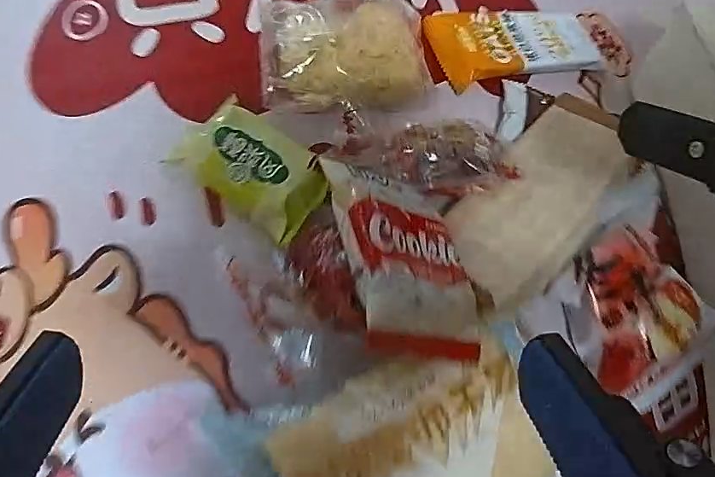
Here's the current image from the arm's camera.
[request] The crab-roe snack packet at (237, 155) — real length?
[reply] 64 mm.
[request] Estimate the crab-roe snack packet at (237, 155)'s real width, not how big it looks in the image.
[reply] 41 mm.
